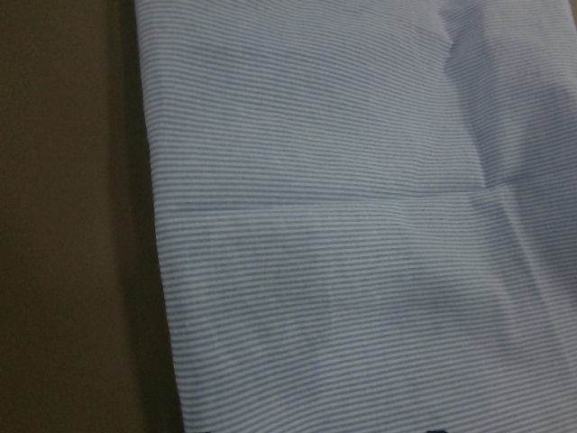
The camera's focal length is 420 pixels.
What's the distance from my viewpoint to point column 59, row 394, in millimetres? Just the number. 149
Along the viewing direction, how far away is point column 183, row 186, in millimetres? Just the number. 173
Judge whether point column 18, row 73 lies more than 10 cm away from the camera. yes
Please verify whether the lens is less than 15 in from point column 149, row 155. yes
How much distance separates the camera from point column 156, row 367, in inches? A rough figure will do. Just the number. 6
